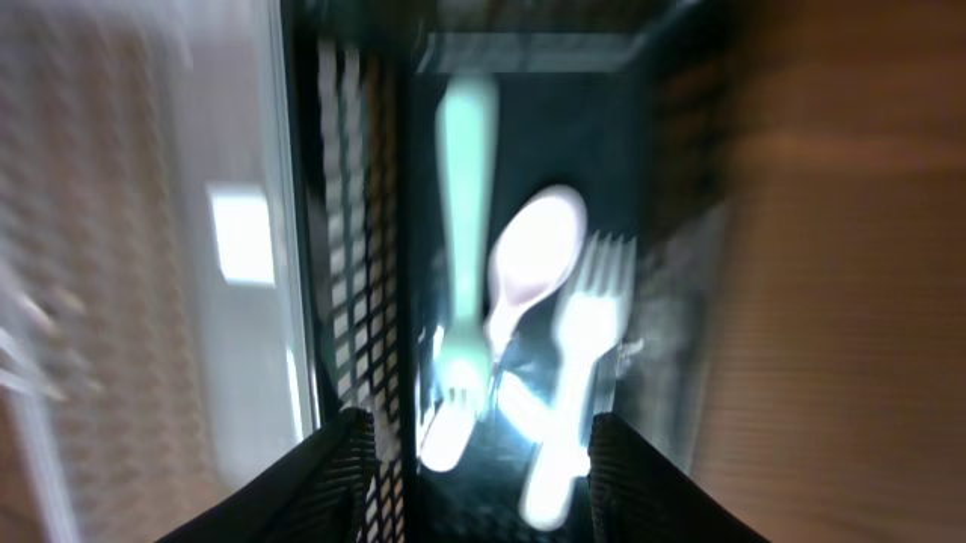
Question: From the camera, how far is the fork @ 592,315? Reply in plain English.
Answer: Around 227 mm.

Question: Would the tool's pointing direction hit within 30 mm of the fork @ 592,315?
Answer: nope

